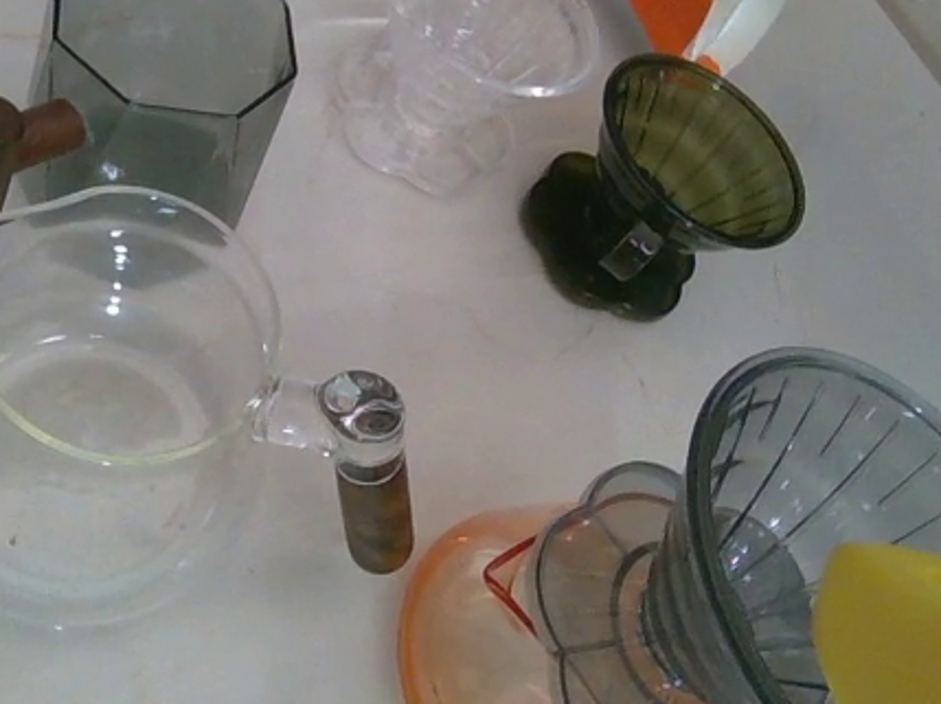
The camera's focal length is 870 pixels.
(1) Relative to the gripper in the camera image, which side does the octagonal smoky cup occupy, right or left?
(a) right
(b) left
Solution: (b) left
(2) To drag the octagonal smoky cup toward the centre of the photo, which way should it be pulled, left or right?
(a) left
(b) right
Solution: (b) right
